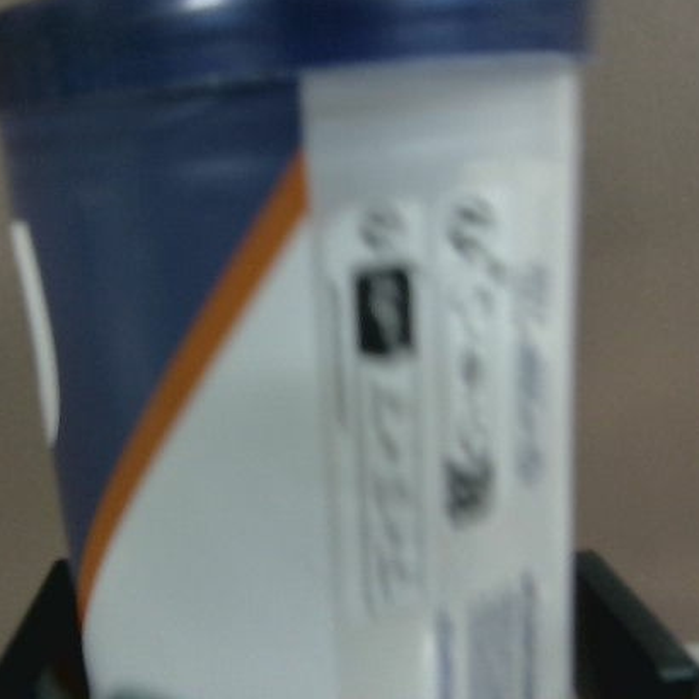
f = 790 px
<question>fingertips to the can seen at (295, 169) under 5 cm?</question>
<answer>No.</answer>
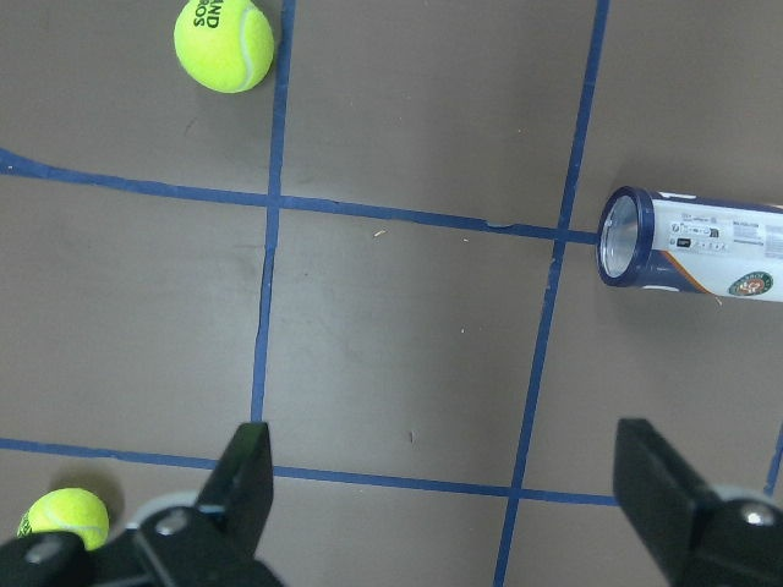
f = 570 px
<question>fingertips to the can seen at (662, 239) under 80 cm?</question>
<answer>Yes.</answer>
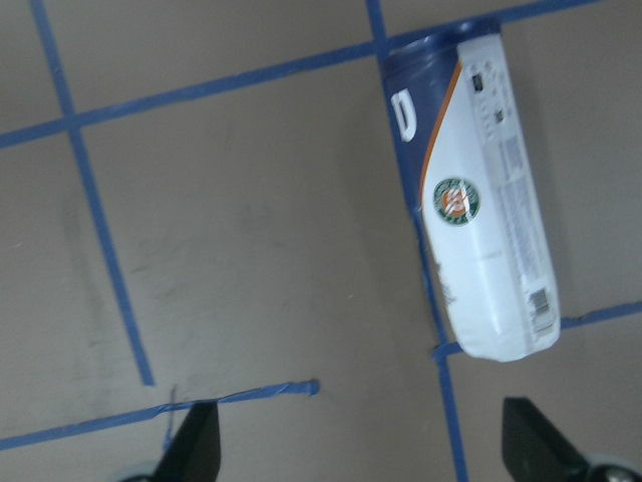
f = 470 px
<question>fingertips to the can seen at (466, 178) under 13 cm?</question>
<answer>No.</answer>
